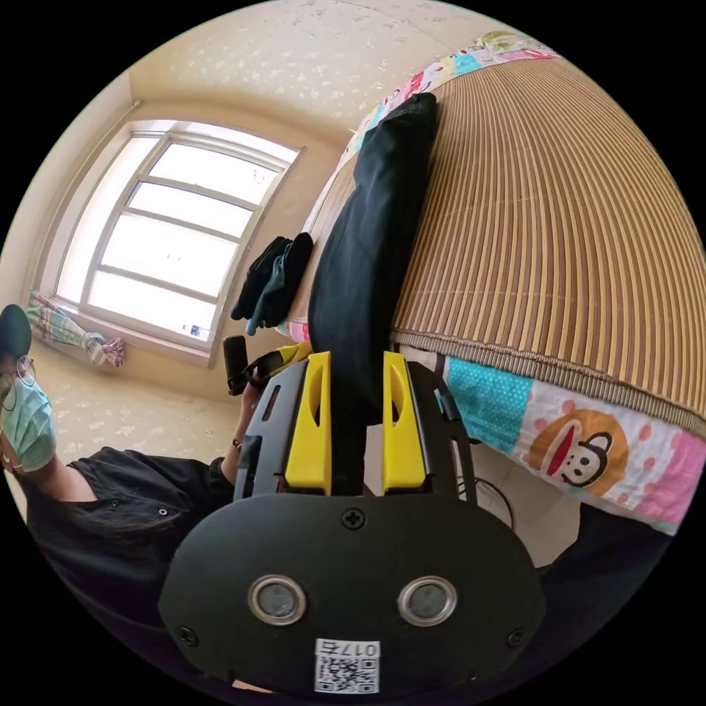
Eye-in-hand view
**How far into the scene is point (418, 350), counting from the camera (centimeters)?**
17.4 centimeters.

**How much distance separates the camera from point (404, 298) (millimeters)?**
205 millimeters.

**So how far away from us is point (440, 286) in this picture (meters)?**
0.166 meters.

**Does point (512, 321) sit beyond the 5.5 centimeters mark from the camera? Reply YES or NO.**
YES.

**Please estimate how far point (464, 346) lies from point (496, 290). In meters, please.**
0.046 meters.

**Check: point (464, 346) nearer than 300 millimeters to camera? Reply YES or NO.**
YES.

